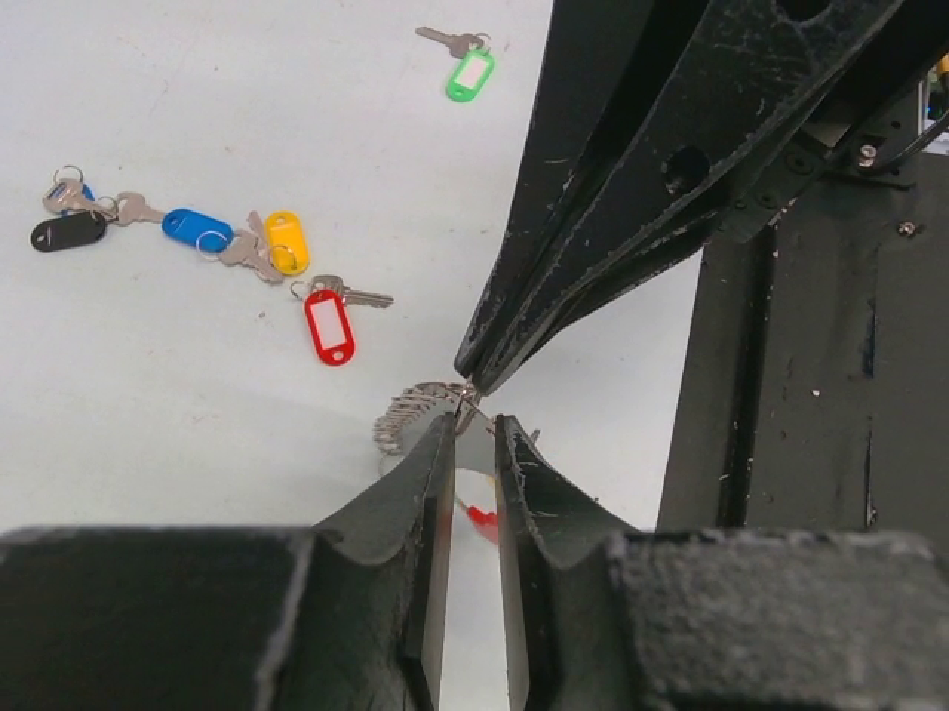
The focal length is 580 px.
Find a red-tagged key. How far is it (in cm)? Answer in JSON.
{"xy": [334, 341], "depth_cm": 33.4}
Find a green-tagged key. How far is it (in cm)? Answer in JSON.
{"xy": [476, 67], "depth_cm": 41.5}
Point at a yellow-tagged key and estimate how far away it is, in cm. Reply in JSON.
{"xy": [285, 230], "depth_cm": 35.9}
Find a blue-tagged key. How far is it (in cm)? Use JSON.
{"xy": [193, 228], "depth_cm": 36.1}
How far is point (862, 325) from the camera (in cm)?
33.9
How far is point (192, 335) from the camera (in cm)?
34.0
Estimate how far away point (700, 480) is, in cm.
31.2
